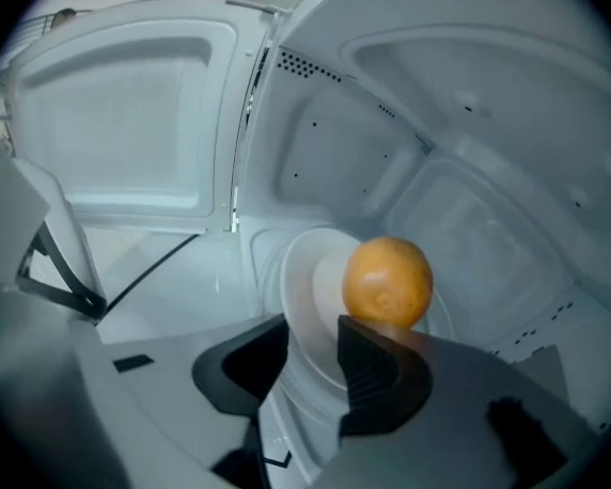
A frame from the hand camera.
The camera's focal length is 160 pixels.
Q: Tell me how far it is between the spot at 250,132 and the spot at 323,132.
1. 4.0 cm
2. 24.2 cm
3. 13.3 cm
4. 7.3 cm
A: 4
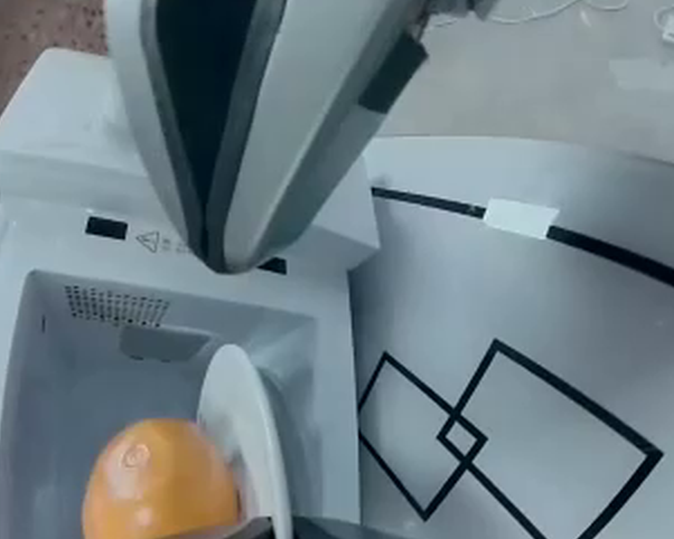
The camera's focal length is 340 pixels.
Q: Tell me how far it is between the spot at 567,162 and the spot at 401,502.
1. 14.4 cm
2. 22.0 cm
A: 2
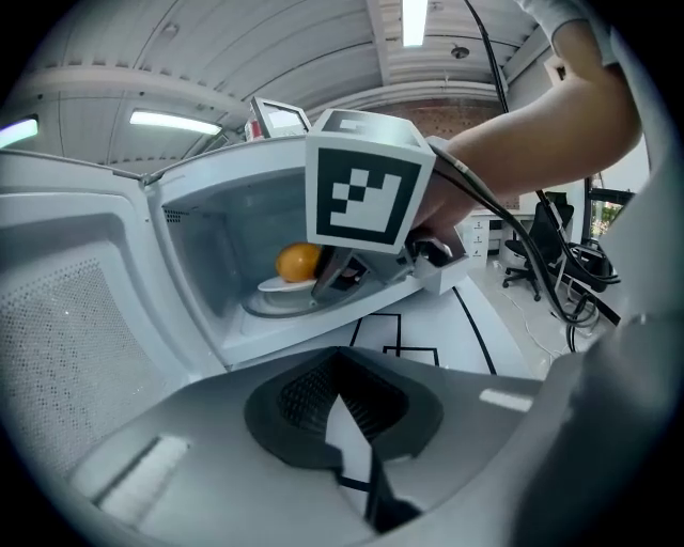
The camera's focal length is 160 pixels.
Q: Tell me how far it is between the spot at 329,277 and the spot at 433,220.
1. 19.1 cm
2. 30.5 cm
3. 48.8 cm
4. 11.9 cm
A: 4
